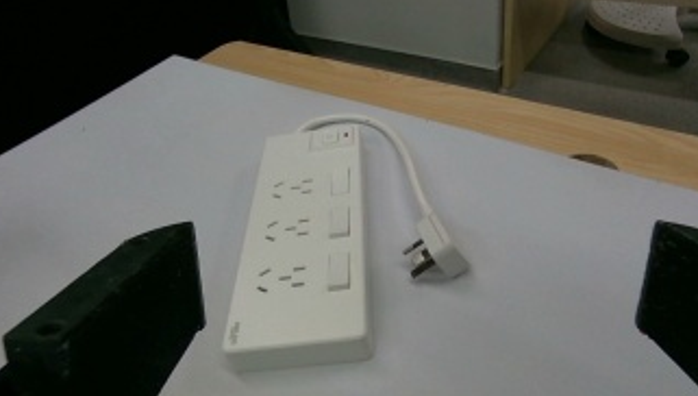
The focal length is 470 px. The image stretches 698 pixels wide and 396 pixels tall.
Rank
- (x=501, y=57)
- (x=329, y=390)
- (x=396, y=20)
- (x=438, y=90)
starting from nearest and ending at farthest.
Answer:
1. (x=329, y=390)
2. (x=438, y=90)
3. (x=501, y=57)
4. (x=396, y=20)

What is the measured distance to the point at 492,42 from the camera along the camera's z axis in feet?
4.93

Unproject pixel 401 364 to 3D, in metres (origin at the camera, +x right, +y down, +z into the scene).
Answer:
(0.031, 0.097, 0.273)

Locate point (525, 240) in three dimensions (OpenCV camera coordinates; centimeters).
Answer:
(12.3, 3.0, 32.2)

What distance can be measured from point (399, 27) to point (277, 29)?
16.90 inches

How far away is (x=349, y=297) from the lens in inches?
11.23

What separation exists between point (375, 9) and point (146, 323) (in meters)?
1.77

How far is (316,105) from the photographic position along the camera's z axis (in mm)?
505

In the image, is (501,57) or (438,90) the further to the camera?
(501,57)

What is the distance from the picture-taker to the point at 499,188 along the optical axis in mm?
364

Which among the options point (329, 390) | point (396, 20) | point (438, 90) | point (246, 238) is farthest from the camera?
point (396, 20)

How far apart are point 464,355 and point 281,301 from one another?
0.374 feet

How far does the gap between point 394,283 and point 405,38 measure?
152.6 centimetres

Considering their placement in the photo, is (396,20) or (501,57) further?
(396,20)

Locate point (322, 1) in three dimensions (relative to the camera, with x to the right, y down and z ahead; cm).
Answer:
(-9.7, -74.6, 181.0)

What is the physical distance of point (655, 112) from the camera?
53.56 inches

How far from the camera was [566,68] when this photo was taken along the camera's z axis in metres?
1.61

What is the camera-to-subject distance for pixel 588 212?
1.083ft

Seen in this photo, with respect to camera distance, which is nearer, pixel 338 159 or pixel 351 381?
pixel 351 381

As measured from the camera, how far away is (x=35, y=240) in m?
0.42

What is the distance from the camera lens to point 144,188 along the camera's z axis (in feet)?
1.48

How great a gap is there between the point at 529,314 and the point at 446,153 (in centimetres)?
16.9

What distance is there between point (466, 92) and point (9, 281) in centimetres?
45.5
